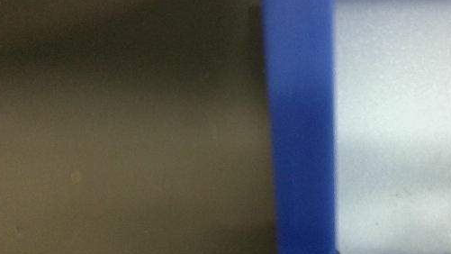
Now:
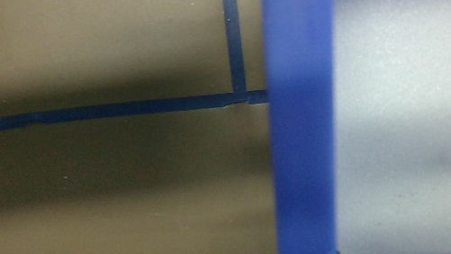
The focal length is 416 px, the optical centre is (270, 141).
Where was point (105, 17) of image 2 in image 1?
out of view
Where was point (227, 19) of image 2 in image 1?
out of view
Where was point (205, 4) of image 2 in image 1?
out of view
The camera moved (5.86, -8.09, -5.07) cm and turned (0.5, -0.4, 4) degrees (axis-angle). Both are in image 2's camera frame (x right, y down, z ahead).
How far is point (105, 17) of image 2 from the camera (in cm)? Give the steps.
Match in image 1: out of view, so can't triangulate
Estimated depth: about 29.5 cm
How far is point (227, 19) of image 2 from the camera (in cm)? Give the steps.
Match in image 1: out of view, so can't triangulate
Estimated depth: about 29.8 cm
